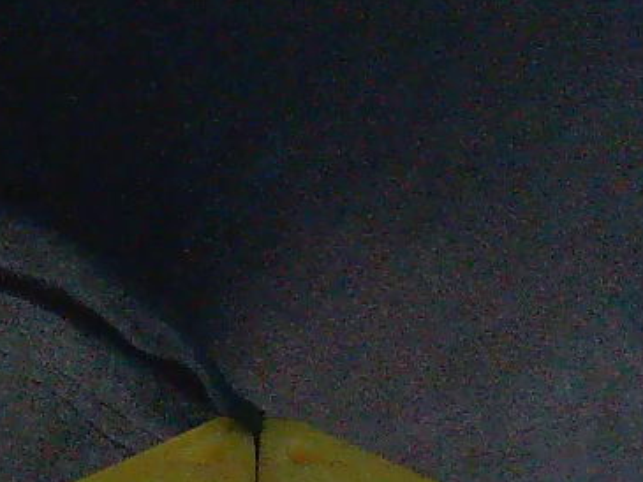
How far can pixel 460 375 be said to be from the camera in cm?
14.5

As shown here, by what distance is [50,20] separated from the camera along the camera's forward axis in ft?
0.317

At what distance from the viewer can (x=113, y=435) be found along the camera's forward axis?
0.132m

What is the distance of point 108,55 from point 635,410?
5.21 inches

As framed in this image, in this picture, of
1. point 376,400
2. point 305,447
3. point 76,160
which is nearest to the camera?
point 305,447

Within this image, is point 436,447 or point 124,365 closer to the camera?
point 124,365

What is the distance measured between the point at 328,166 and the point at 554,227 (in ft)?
0.147

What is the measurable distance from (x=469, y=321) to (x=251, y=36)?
70 millimetres

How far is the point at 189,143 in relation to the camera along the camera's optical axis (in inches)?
4.33

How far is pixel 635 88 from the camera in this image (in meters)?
0.119

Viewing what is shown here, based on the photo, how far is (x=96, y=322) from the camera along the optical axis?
0.385 feet

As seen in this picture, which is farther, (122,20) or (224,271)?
(224,271)

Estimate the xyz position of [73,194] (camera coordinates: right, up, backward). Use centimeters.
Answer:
(-4.1, 0.8, -11.1)

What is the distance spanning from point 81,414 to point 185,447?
0.059 meters

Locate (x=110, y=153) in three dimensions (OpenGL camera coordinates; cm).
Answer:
(-3.4, 1.4, -10.8)

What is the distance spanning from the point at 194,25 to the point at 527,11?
52 mm

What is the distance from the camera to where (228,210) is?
4.61 inches

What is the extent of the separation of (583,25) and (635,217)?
1.56 inches

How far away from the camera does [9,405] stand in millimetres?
128

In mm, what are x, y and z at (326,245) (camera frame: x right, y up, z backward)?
(1, -1, -124)

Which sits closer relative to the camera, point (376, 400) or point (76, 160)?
point (76, 160)

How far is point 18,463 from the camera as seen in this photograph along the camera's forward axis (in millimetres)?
135

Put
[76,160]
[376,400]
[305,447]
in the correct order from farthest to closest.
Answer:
[376,400], [76,160], [305,447]
